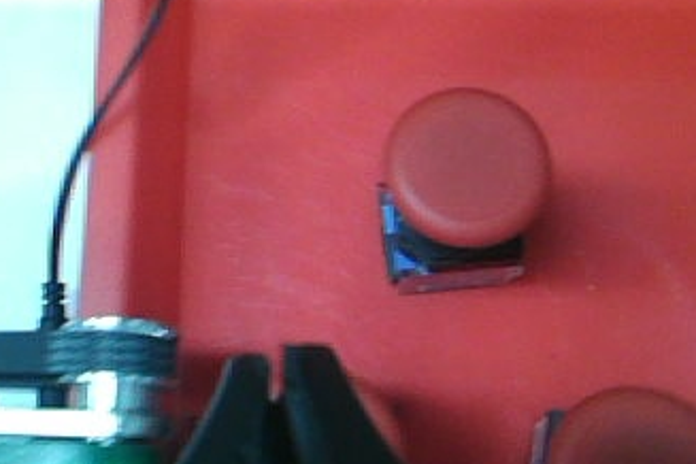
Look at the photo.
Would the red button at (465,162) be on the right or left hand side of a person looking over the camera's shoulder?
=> right
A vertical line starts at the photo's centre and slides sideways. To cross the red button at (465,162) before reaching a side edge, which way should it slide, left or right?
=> right
